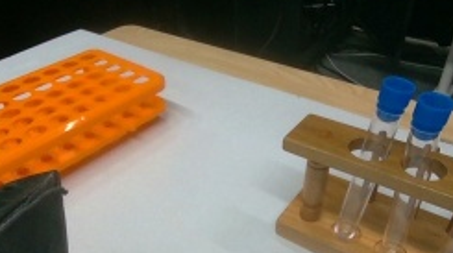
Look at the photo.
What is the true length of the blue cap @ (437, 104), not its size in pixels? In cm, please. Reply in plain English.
Based on the photo, the length of the blue cap @ (437, 104) is estimated at 2 centimetres.
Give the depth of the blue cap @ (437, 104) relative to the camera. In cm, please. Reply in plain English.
The blue cap @ (437, 104) appears at a camera distance of 19 centimetres.
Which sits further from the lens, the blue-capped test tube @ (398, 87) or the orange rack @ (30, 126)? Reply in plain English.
Between the orange rack @ (30, 126) and the blue-capped test tube @ (398, 87), the greater distance from the camera belongs to the orange rack.
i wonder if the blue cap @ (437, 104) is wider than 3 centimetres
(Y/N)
N
